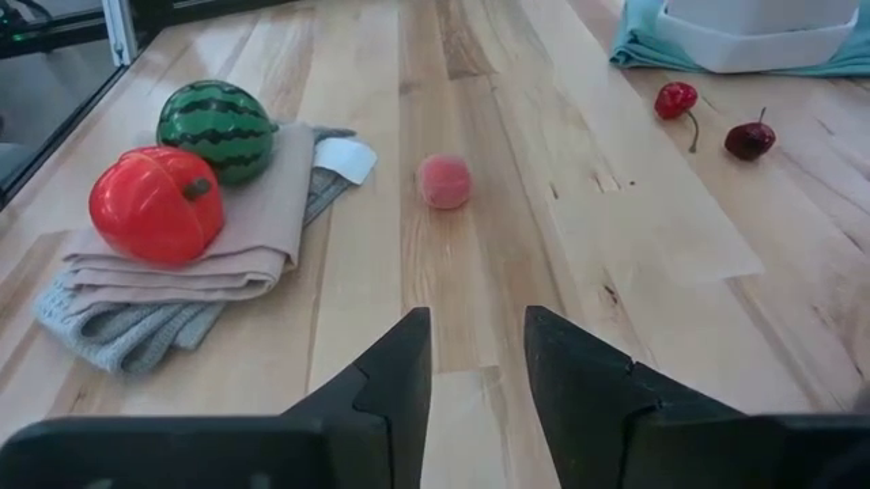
A sideways reach starts at the pink berry and ends at the green striped melon. Which image direction is that, right or left?
left
Someone faces the lens and wants the green striped melon. Starting from the pink berry, which way should they reach, their right or left?
right
Trimming the image from the top edge downward, which of the red tomato at (155, 204) or the green striped melon stays visible longer?
the red tomato
The red tomato at (155, 204) lands on which side, left or right, if the image is flipped top-to-bottom?
left
